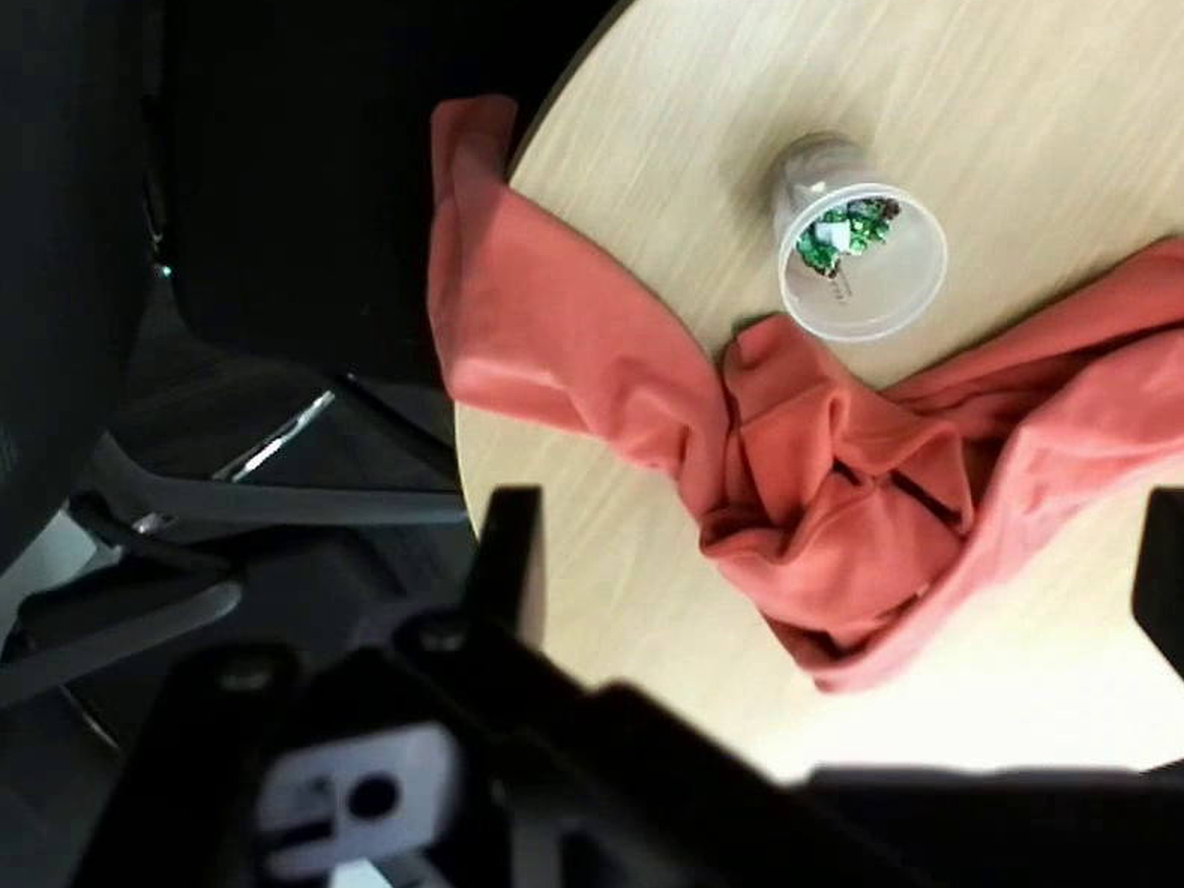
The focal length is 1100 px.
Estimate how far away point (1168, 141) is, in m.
0.703
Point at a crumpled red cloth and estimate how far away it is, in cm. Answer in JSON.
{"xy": [803, 527], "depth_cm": 71.4}
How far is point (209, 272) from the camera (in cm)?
98.6
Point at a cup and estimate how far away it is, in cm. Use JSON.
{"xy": [886, 287], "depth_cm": 66.3}
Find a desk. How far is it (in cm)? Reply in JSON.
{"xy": [1133, 84], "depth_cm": 67.7}
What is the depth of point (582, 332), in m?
0.719
